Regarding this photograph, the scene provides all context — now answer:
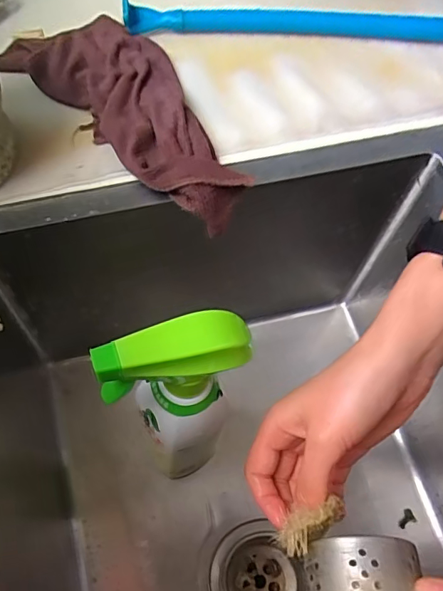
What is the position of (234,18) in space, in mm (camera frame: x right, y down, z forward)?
(6, -227, 461)

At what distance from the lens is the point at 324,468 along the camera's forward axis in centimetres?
25.9

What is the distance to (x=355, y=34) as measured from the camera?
470mm

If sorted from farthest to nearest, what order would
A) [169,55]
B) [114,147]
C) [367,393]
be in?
[169,55] > [114,147] > [367,393]

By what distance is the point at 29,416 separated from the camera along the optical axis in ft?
1.566

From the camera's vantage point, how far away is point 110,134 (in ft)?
1.212

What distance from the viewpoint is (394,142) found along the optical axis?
41.4cm

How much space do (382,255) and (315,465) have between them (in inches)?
11.11

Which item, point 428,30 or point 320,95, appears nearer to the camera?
point 320,95

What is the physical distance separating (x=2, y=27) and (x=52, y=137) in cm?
14.9

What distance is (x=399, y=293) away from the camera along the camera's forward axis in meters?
0.281

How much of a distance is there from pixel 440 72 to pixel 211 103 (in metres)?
0.194

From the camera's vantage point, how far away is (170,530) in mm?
401

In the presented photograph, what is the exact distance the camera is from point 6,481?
45.5cm

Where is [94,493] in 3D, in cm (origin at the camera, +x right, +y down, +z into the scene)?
(-12.7, 19.9, 42.2)

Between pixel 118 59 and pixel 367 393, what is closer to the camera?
pixel 367 393

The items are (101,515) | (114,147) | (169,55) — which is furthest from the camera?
(169,55)

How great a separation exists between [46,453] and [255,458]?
300 mm

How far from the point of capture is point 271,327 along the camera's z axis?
1.735 ft

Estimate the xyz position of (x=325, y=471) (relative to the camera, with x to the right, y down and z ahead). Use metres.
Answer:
(0.059, 0.103, 0.259)

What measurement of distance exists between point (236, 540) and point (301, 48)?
1.439 ft

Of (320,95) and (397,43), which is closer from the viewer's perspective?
(320,95)

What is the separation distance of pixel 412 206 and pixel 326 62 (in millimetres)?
139
